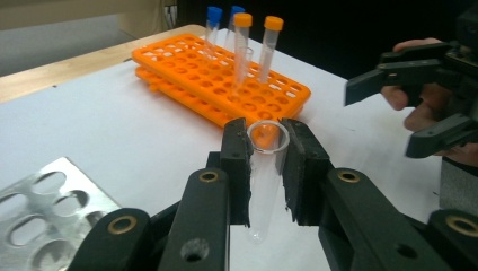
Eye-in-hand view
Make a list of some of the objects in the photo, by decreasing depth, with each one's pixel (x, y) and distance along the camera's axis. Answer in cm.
- orange test tube rack: [177, 67]; 33.8 cm
- orange capped tube: [242, 22]; 28.5 cm

